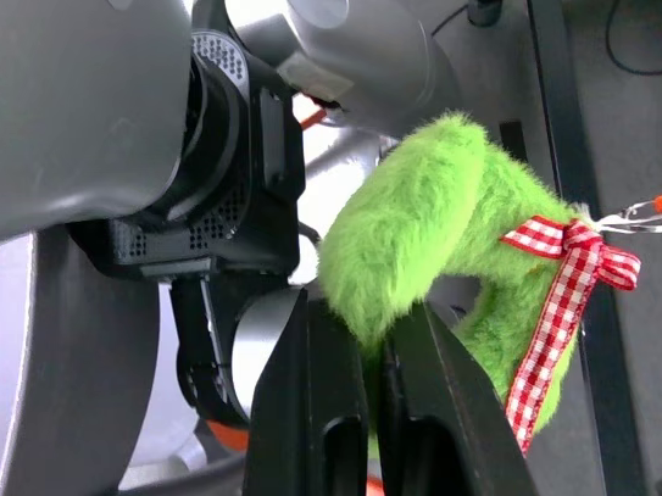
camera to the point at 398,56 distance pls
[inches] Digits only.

13.3

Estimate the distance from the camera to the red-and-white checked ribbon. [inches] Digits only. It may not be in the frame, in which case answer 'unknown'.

4.5

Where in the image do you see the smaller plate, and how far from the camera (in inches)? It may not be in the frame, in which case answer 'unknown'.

unknown

